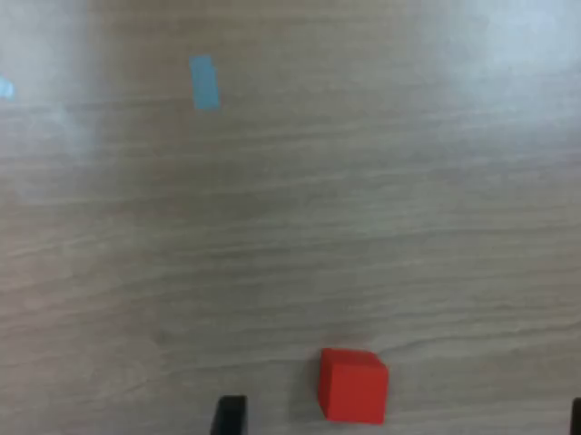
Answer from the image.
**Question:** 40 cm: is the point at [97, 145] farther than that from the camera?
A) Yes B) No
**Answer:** B

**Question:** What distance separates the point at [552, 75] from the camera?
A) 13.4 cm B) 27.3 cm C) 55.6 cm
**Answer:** B

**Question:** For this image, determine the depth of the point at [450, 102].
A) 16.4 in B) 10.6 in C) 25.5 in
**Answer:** B

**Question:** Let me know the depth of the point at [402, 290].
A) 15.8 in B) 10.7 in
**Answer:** B

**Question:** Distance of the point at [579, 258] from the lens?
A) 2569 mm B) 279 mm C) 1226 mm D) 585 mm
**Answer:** B

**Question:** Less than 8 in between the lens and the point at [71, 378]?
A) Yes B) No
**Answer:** B

